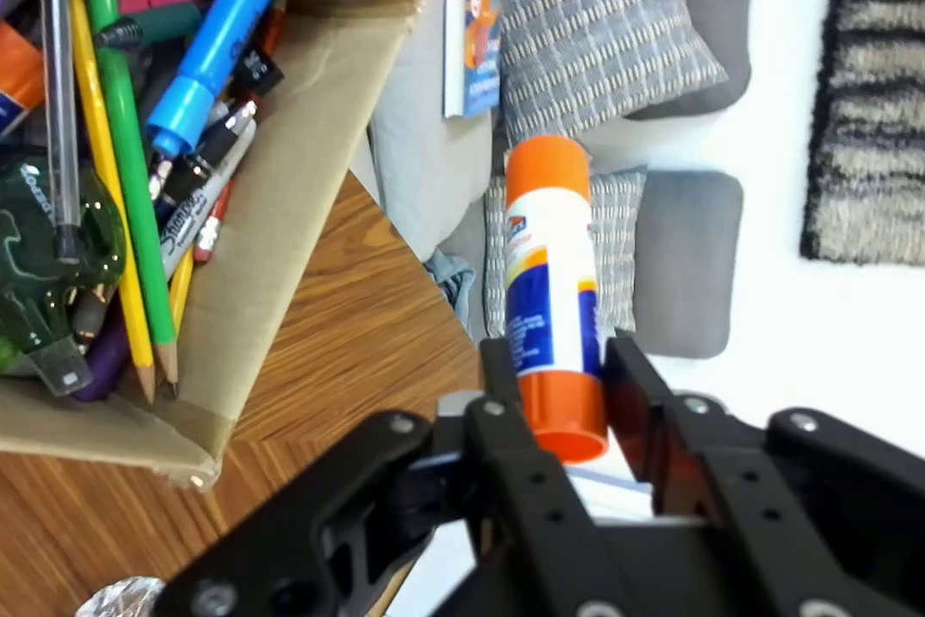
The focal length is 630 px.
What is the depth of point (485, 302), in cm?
173.3
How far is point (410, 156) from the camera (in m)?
0.958
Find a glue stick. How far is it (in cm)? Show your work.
Pixel: (551, 258)
Endpoints: (505, 303), (598, 297)
Span in pixels = √((598 − 505)² + (303 − 297)²) = 93 px
True span ≈ 2.5 cm
Distance = focal length × true span / span in pixels = 630 × 2.5 / 93 = 16.9 cm
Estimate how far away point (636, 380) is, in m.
0.143
